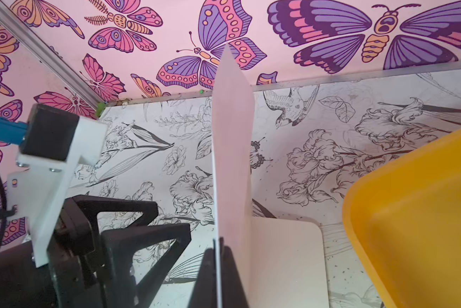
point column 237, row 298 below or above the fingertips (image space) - Below
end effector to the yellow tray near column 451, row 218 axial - 14cm
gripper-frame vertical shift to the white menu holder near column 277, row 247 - Down by 18cm
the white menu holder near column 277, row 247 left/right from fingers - Right by 8cm
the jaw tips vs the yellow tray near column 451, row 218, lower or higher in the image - Lower
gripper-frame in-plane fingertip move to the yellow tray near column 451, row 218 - Right by 26cm, down by 12cm
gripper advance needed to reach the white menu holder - 15cm
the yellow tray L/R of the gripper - Right
